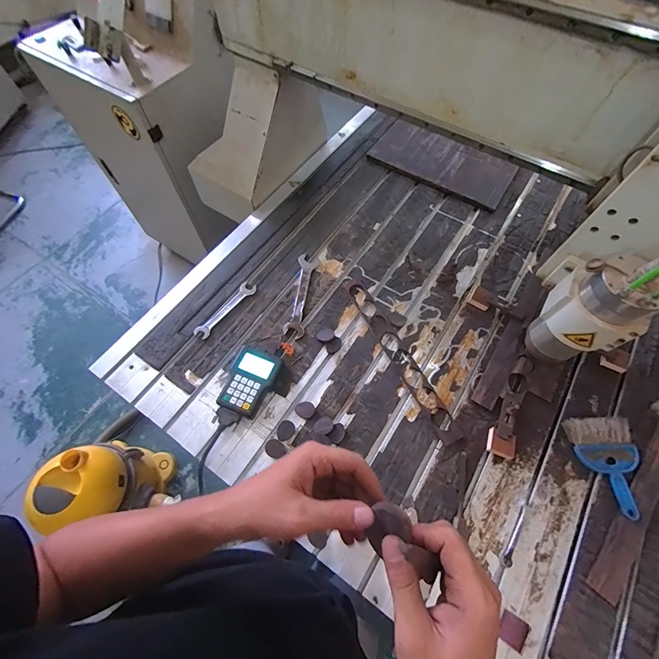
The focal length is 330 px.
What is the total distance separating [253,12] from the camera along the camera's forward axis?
2.365 feet

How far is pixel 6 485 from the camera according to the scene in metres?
1.35

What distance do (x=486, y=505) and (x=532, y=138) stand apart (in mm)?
703

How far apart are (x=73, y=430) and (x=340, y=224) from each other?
1449 mm

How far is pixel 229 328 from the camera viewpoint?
82.1cm

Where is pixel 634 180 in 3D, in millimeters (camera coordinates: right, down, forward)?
(429, -209, 463)

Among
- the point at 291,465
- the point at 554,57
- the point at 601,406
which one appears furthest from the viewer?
the point at 601,406

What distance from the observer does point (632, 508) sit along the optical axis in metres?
0.64

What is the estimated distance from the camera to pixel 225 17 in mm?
772

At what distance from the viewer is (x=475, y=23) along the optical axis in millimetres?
527

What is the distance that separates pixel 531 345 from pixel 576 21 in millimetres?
537

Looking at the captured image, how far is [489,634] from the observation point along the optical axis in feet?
0.69

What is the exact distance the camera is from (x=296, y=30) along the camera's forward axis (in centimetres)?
69.7

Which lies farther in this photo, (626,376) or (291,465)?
(626,376)

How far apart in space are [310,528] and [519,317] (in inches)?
30.54

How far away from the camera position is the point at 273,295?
2.822ft

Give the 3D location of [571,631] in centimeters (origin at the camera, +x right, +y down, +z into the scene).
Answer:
(41.6, 52.1, 56.7)

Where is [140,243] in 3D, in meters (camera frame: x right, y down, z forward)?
(-1.078, -0.489, 1.877)

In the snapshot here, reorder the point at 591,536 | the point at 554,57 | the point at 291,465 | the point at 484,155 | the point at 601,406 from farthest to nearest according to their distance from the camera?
the point at 484,155
the point at 601,406
the point at 591,536
the point at 554,57
the point at 291,465

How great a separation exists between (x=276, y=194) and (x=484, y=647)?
106.0cm

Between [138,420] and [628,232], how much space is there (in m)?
1.69

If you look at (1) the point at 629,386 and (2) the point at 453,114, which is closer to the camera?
(2) the point at 453,114

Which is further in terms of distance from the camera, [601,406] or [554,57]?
[601,406]
